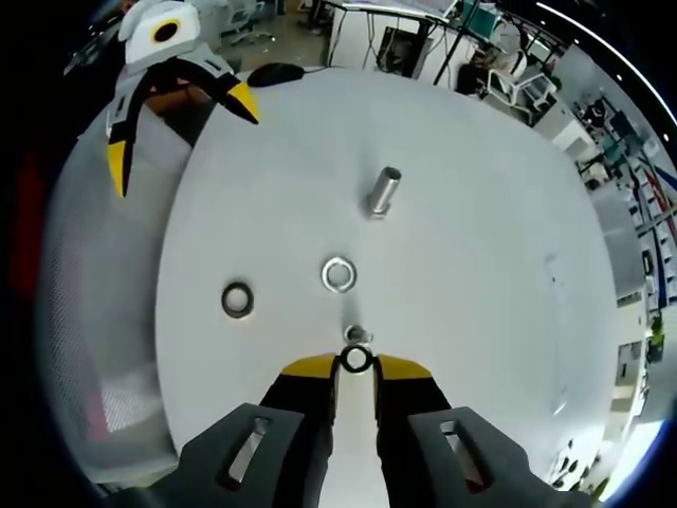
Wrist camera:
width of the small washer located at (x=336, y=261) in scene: 3 centimeters
